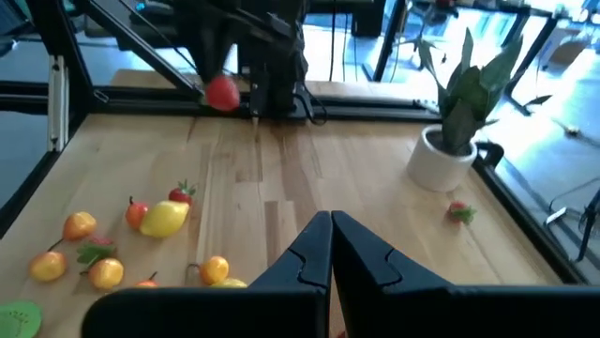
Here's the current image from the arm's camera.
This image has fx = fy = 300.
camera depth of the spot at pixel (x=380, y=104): 27 inches
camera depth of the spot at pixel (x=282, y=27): 14 inches
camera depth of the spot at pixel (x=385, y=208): 19 inches
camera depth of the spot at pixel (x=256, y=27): 14 inches
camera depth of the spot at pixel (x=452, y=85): 16 inches
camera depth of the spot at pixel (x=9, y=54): 88 inches
